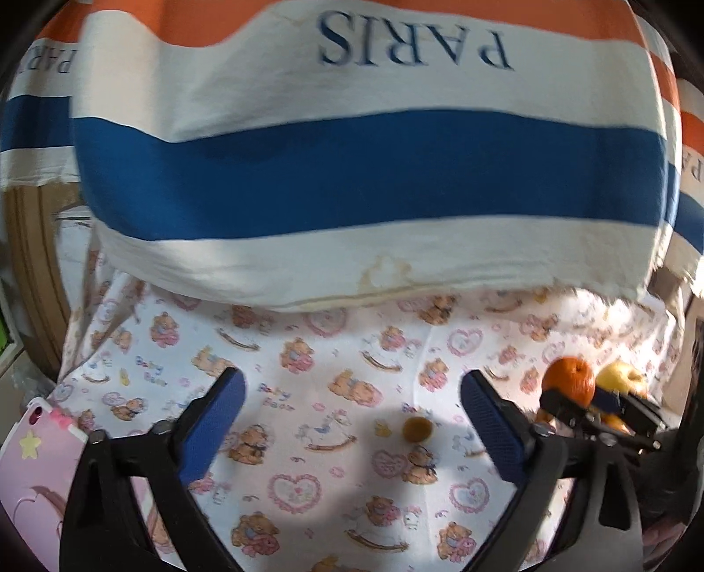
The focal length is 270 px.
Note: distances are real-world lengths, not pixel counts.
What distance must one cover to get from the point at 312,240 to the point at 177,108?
0.388 feet

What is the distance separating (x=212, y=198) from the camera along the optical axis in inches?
4.79

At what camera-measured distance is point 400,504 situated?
0.143 meters

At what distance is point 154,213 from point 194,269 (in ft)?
0.123

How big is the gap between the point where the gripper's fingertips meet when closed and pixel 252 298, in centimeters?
6.0

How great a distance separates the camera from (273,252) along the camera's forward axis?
0.135m

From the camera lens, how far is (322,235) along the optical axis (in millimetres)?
138

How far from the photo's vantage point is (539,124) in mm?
107

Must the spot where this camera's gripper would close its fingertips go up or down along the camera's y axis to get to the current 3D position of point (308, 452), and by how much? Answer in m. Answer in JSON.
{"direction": "down", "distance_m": 0.083}

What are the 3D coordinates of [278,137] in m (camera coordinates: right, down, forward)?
(-0.038, -0.082, 0.121)

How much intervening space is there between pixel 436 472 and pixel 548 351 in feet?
0.629

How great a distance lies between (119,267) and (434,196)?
0.636 ft

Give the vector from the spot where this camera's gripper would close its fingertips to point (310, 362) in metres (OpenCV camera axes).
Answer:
(-0.036, 0.027, 0.104)

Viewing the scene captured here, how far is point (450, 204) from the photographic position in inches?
5.21

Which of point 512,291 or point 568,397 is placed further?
point 512,291

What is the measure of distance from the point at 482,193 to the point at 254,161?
12.4 centimetres

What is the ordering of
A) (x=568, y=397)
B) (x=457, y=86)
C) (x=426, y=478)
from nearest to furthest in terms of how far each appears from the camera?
(x=457, y=86), (x=568, y=397), (x=426, y=478)

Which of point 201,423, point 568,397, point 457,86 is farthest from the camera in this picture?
point 568,397

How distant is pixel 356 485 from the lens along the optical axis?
0.509 ft

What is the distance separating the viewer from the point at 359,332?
23.1 cm

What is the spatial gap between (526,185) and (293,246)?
0.452ft

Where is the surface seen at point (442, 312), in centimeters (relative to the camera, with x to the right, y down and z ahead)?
(7.9, 1.6, 22.3)

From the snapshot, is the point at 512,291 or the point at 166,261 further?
the point at 512,291

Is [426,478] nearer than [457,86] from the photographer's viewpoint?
No

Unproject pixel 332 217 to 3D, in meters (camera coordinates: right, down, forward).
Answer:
(-0.009, -0.039, 0.136)

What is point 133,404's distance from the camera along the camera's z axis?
6.99 inches

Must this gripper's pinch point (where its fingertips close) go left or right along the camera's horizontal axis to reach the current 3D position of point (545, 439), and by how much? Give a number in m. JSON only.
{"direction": "right", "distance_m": 0.059}
